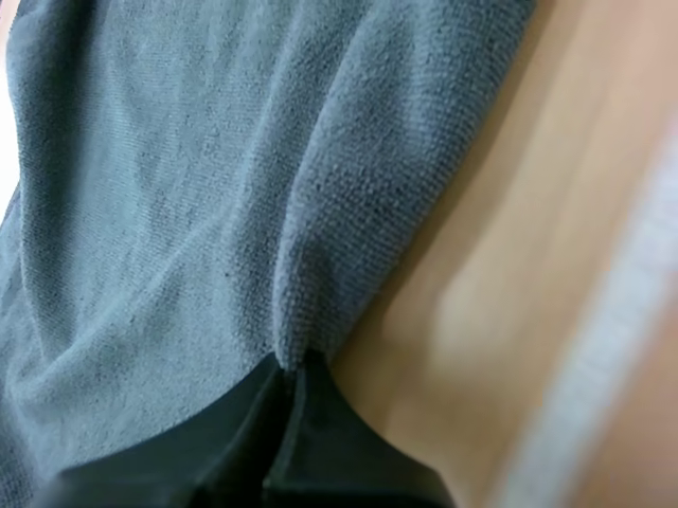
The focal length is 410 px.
Tell me how far into the scene pixel column 165, row 342 sits, measured from the camera. Answer in inches. Answer: 7.2
Tell me how far into the scene pixel column 175, row 253 sits, measured from the camera. Answer in inches. Answer: 7.3
Tell me how far into the scene pixel column 574, row 41 sits, measured from the camera. Answer in inches. Answer: 4.2
Tell me how far into the scene pixel column 448, row 269 sits, measured from the camera. Answer in inches. Answer: 4.6
Tell me how far into the scene pixel column 121, row 51 sits, measured from the camera. Answer in inches. Answer: 9.2
Tell me how far into the scene pixel column 377, row 235 sits, measured from the camera. Answer in inches. Answer: 4.8
Can you tell how far pixel column 281, row 271 is from the camera? Answer in inches. Answer: 4.8
how far apart pixel column 574, row 41 and pixel column 175, row 253
Answer in inches. Answer: 6.6
